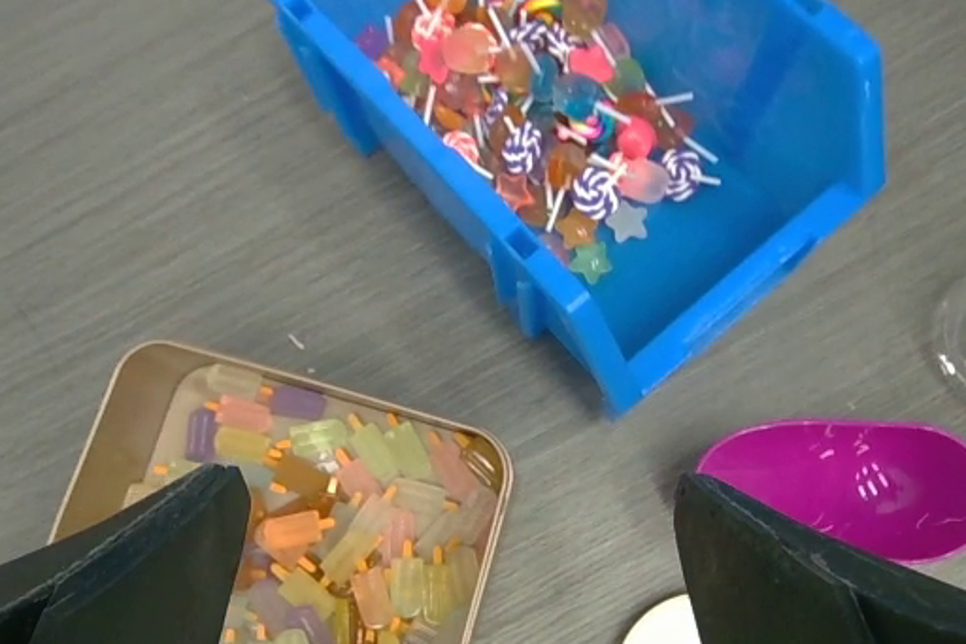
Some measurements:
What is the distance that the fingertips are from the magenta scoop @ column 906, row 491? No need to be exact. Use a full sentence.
The separation between the fingertips and the magenta scoop @ column 906, row 491 measures 10 inches.
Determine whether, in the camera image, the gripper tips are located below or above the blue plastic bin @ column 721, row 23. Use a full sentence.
In the camera image, the gripper tips are below the blue plastic bin @ column 721, row 23.
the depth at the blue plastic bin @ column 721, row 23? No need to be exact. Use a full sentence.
The estimated depth of the blue plastic bin @ column 721, row 23 from the camera is 12 inches.
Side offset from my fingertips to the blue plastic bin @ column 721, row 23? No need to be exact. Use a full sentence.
Measured sideways from the fingers, the position of the blue plastic bin @ column 721, row 23 is 4 inches right.
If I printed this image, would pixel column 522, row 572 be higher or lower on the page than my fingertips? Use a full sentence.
Pixel column 522, row 572 is lower in the image.
